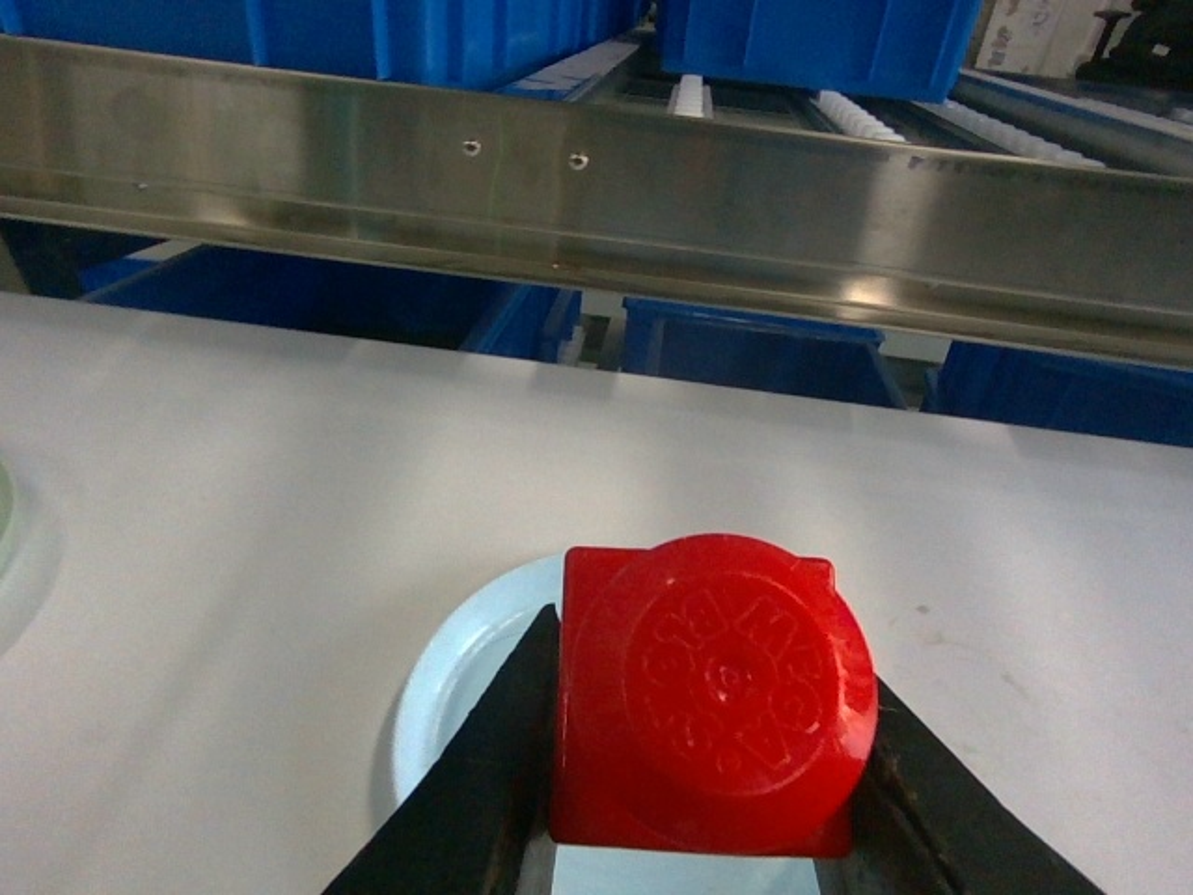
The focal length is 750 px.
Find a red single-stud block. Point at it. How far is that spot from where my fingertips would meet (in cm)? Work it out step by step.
Where the fingertips would meet: at (677, 630), depth: about 10.1 cm
Red single-stud block: at (718, 716), depth: about 6.6 cm
Ahead = object depth - fingertip depth = 6.6 - 10.1 = -3.5 cm
Right of the fingertips: about 0.1 cm
Down from the fingertips: about 0.0 cm
Straight-line distance = sqrt(ahead^2 + right^2 + down^2) = sqrt((-3.5)^2 + 0.1^2 + 0.0^2) = 3.5 cm
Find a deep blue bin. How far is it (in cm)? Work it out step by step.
Pixel: (817, 349)
Opposite edges: (626, 334), (887, 369)
Apparent size = sqrt((887 - 626)^2 + (369 - 334)^2) = 263 px
Actual size: about 39.6 cm
Distance = focal length * actual size / apparent size = 750 * 39.6 / 263 = 112.9 cm
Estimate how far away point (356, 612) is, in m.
0.354
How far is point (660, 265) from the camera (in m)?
0.425
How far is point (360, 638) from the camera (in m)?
0.343
